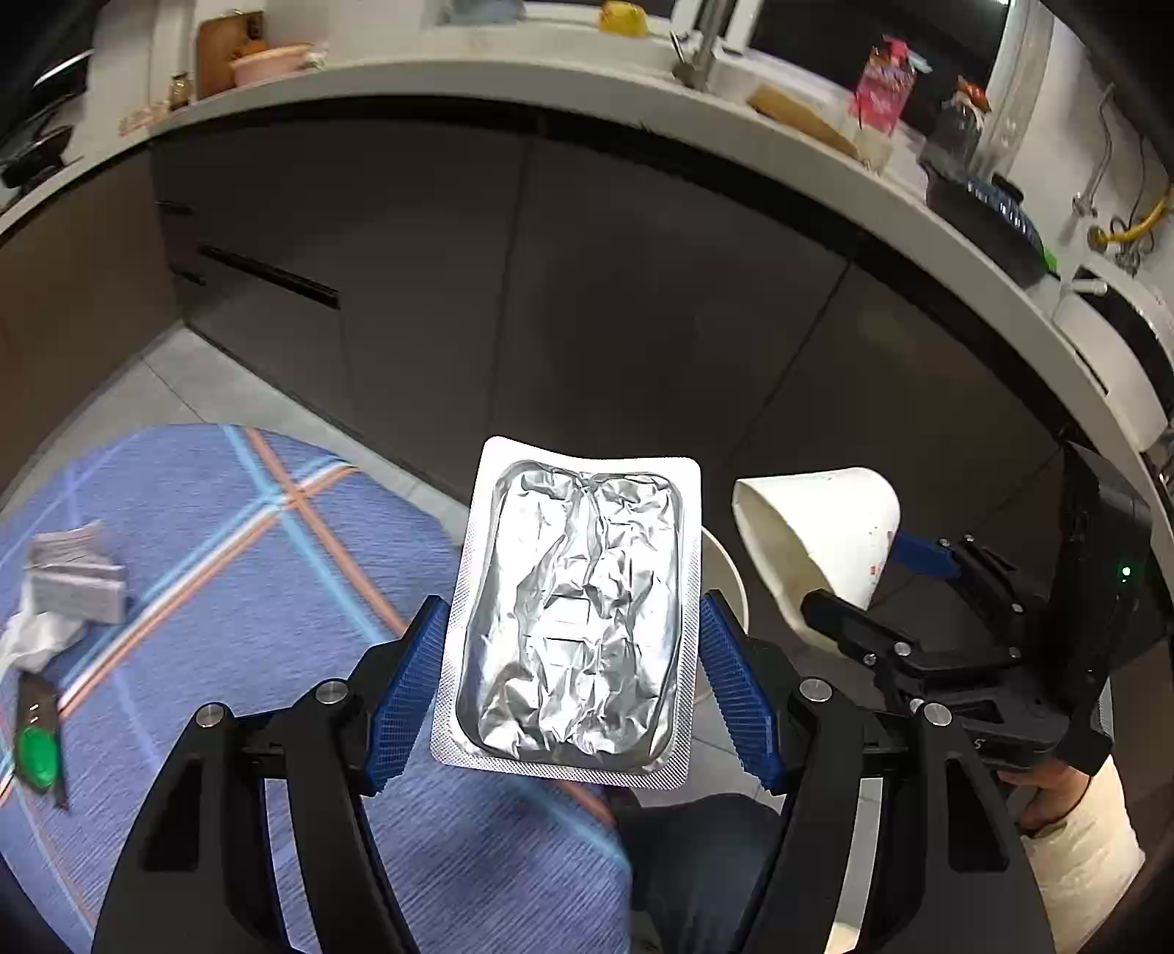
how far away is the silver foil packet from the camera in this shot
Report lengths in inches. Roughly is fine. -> 4
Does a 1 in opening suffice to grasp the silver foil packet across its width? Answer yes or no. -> No
